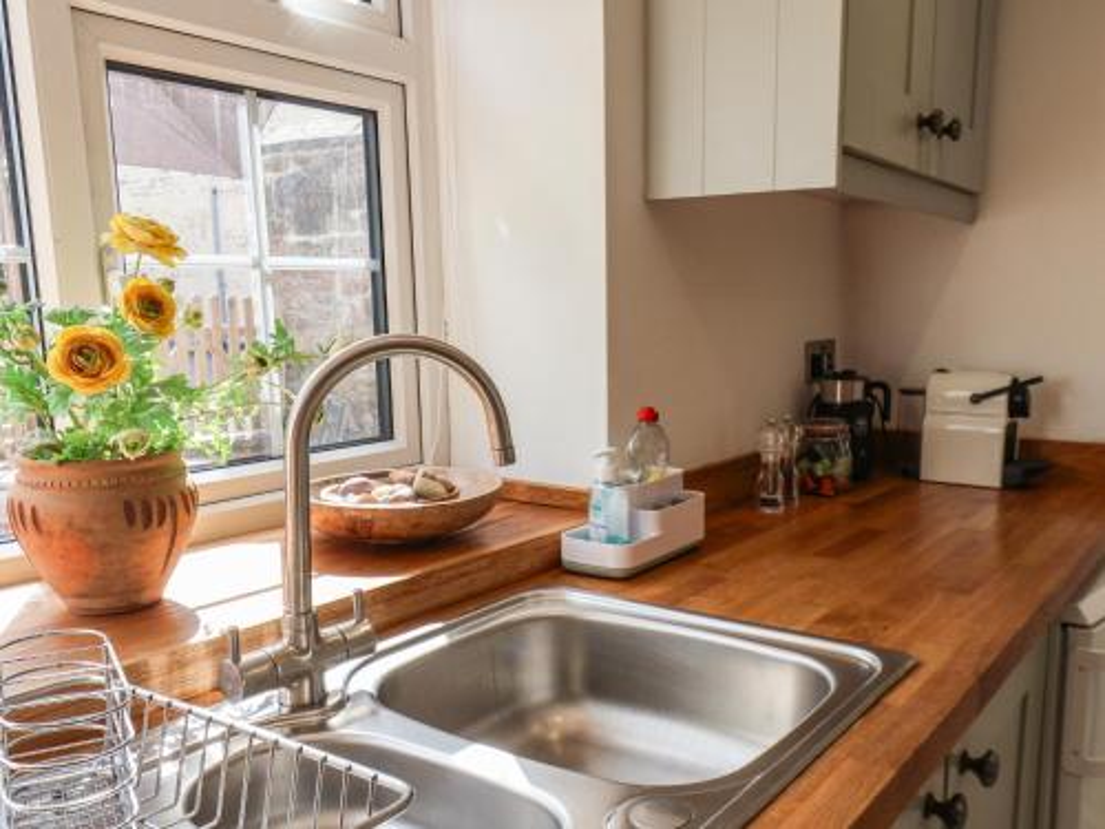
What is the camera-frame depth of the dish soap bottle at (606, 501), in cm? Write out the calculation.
Opposite edges: (609, 446), (609, 543)
Actual size across the view ≈ 14.4 cm
Size in pixels = 543 - 446 = 97 px
Focal length ≈ 910 px
Depth = focal length × actual size / size in pixels = 910 × 14.4 / 97 = 135.1 cm
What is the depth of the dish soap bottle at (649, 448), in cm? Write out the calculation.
Opposite edges: (646, 406), (646, 481)
Actual size across the view ≈ 12.4 cm
Size in pixels = 481 - 406 = 75 px
Depth = focal length × actual size / size in pixels = 910 × 12.4 / 75 = 150.5 cm
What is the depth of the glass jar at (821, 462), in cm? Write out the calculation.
Opposite edges: (824, 419), (825, 496)
Actual size across the view ≈ 16.1 cm
Size in pixels = √((825 - 824)² + (496 - 419)²) = 77 px
Depth = focal length × actual size / size in pixels = 910 × 16.1 / 77 = 190.3 cm
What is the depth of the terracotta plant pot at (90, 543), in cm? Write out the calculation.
Opposite edges: (5, 510), (198, 510)
Actual size across the view ≈ 20.6 cm
Size in pixels = 198 - 5 = 193 px
Depth = focal length × actual size / size in pixels = 910 × 20.6 / 193 = 97.1 cm
